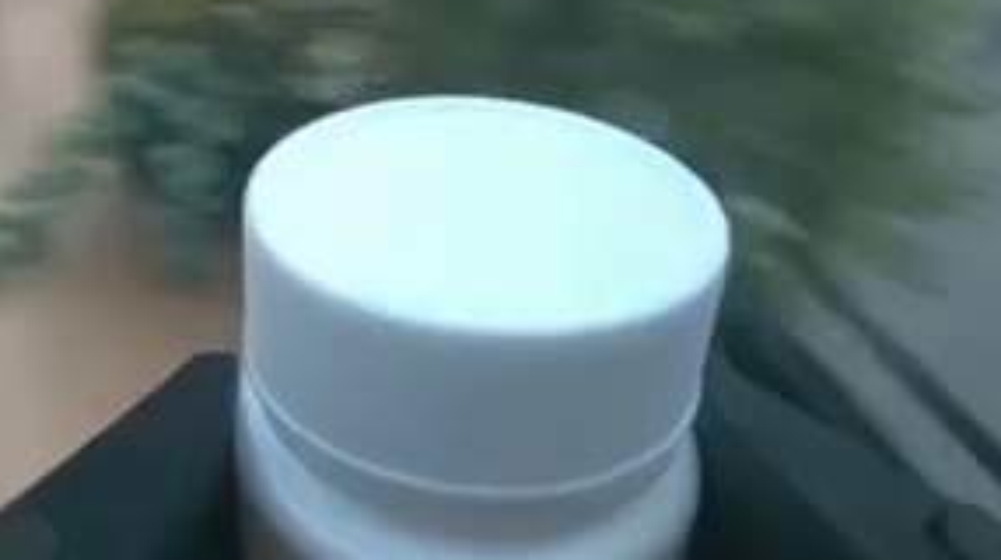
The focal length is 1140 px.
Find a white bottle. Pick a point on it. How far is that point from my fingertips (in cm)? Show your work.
Where the fingertips would meet: pixel (442, 433), depth ≈ 10.9 cm
White bottle: pixel (484, 236), depth ≈ 8.2 cm
Ahead = object depth - fingertip depth = 8.2 - 10.9 = -2.7 cm
Right of the fingertips ≈ 0.0 cm
Down from the fingertips ≈ -1.9 cm
Straight-line distance = √(ahead² + right² + down²) = √((-2.7)² + 0.0² + (-1.9)²) = 3.3 cm
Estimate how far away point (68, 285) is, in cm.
37.6
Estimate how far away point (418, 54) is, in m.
0.244
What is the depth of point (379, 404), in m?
0.078
